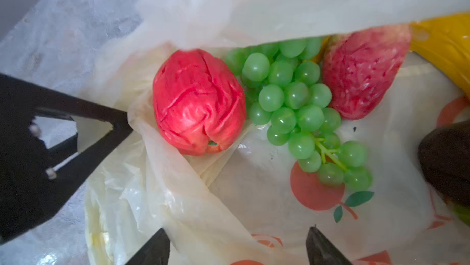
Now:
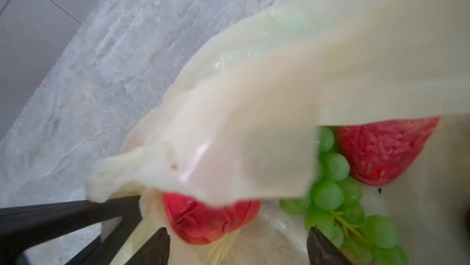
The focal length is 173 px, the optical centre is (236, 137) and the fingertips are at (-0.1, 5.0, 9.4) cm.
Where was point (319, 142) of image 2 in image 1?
[307, 75]
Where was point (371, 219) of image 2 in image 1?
[346, 144]
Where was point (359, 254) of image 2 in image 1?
[333, 176]
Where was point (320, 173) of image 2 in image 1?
[306, 97]
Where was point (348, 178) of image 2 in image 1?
[329, 107]
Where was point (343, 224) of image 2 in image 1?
[321, 150]
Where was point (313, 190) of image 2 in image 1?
[298, 114]
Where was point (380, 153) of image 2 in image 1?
[357, 83]
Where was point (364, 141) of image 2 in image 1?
[344, 71]
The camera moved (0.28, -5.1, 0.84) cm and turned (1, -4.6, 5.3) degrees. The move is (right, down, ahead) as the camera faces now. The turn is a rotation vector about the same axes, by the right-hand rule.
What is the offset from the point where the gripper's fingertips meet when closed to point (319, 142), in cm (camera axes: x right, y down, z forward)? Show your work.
Match in image 1: (307, 75)
Lens distortion: small
Corrected for the turn = (307, 75) rotated by (-1, 4.6, -5.3) degrees = (317, 69)
Shift in y = 69 − 142 = -73 px
Pixels from centre = 69 − 137 = -68 px
Depth = (focal length × move down − pixels from centre × move ahead) / shift = (173 × (-5.1) − (-68) × 0.84) / (-73) = (-882.3 − (-57.12)) / (-73) = -825.18 / (-73) = 11.3 cm
Right of the camera = (x − centre x) × depth / focal length = (319 − 236) × 11.3 / 173 = 5.4 cm
Down from the camera = (y − centre y) × depth / focal length = (142 − 137) × 11.3 / 173 = 0.3 cm
From the fingertips = (right, down, depth) − fingertips = (5.4, 0.3, 11.3) − (-0.1, 5.0, 9.4) = (5.5, -4.7, 1.9) cm
Would the fingertips close on that exact spot? no
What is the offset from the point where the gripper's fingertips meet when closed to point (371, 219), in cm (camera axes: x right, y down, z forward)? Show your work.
Match in image 1: (346, 144)
Lens distortion: small
Corrected for the turn = (346, 144) rotated by (-1, 4.6, -5.3) degrees = (367, 136)
Shift in y = 136 − 219 = -83 px
Pixels from centre = 136 − 137 = -1 px
Depth = (focal length × move down − pixels from centre × move ahead) / shift = (173 × (-5.1) − (-1) × 0.84) / (-83) = (-882.3 − (-0.84)) / (-83) = -881.46 / (-83) = 10.6 cm
Right of the camera ≈ 8.4 cm
Down from the camera ≈ 4.7 cm
From the fingertips = (right, down, depth) − fingertips = (8.4, 4.7, 10.6) − (-0.1, 5.0, 9.4) = (8.5, -0.3, 1.2) cm
Would the fingertips close on that exact spot? no
